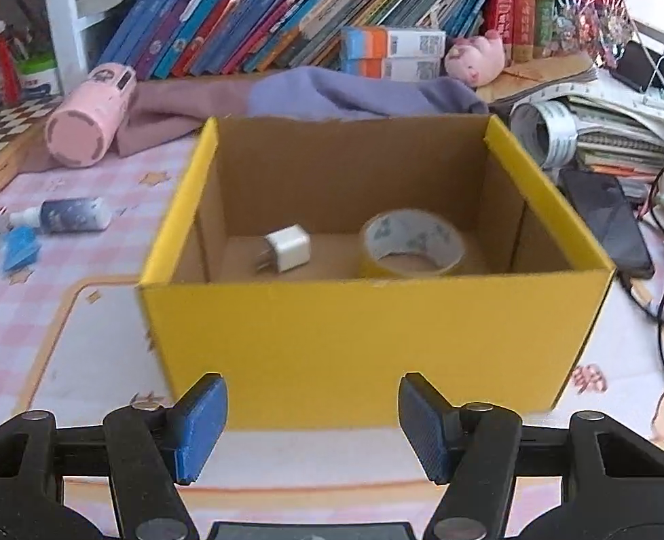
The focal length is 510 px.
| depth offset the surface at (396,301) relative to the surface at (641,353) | -10.9 cm |
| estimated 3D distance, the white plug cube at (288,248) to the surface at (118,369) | 16.4 cm |
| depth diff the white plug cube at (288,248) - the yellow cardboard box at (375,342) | 15.6 cm |
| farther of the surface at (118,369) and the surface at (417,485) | the surface at (118,369) |
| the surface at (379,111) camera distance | 67.4 cm |
